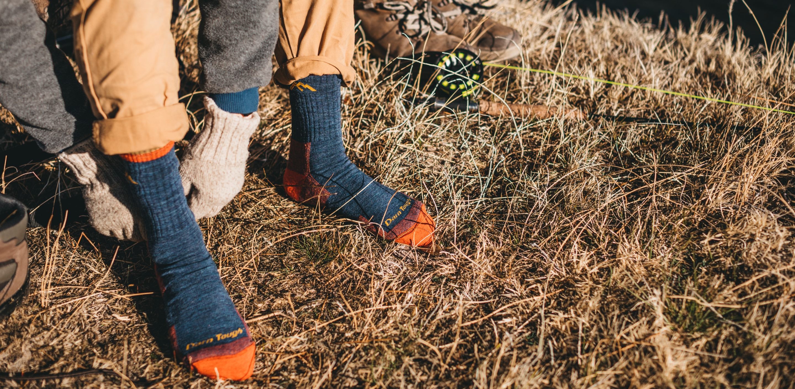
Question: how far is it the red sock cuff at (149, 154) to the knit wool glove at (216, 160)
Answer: 112 mm

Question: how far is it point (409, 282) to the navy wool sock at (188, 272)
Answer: 316 mm

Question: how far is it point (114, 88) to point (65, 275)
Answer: 368 mm

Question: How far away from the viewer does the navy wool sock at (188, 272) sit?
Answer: 749 mm

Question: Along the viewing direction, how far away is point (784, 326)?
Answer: 720 mm

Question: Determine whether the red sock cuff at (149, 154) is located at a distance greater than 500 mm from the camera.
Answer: yep

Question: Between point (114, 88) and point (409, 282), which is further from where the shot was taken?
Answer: point (409, 282)

